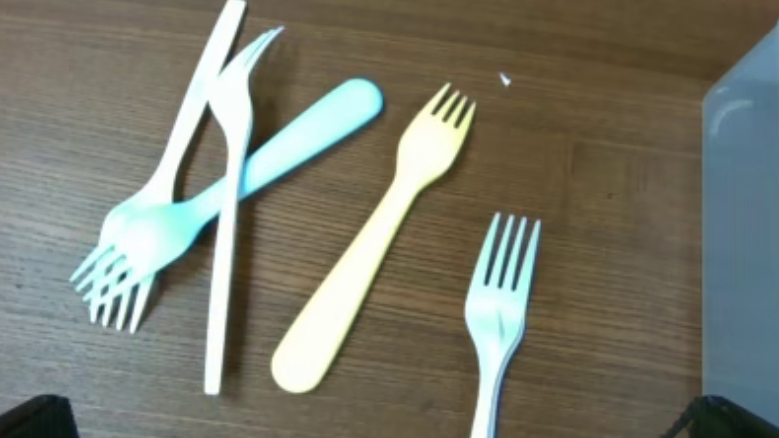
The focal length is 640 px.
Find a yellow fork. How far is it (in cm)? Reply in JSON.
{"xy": [375, 259], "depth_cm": 28.2}
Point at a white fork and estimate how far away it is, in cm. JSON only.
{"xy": [494, 358], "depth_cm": 27.2}
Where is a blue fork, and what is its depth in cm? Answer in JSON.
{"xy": [316, 127], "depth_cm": 29.4}
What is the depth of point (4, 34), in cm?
30.5
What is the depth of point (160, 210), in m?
0.27
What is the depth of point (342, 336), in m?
0.27
